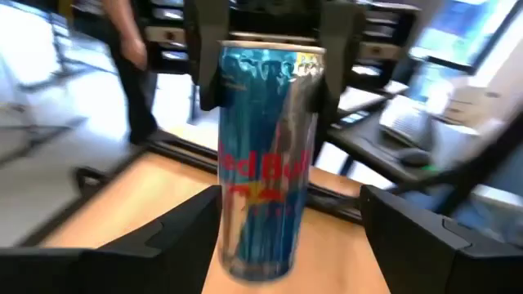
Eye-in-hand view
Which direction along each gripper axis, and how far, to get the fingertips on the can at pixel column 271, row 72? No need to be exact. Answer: Left: 1 centimetre; up: 5 centimetres; forward: 1 centimetre
